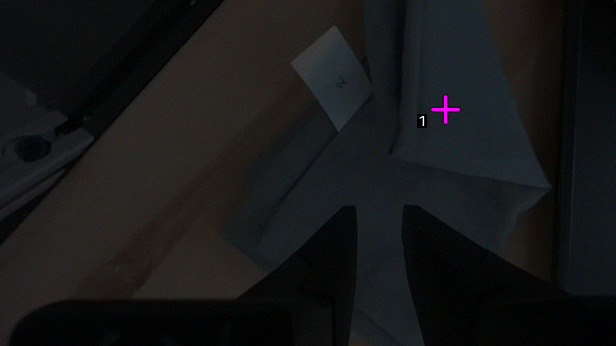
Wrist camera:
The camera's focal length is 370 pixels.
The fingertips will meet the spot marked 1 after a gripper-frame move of 3.6 centimetres right, 1.6 centimetres up and 9.1 centimetres forward.
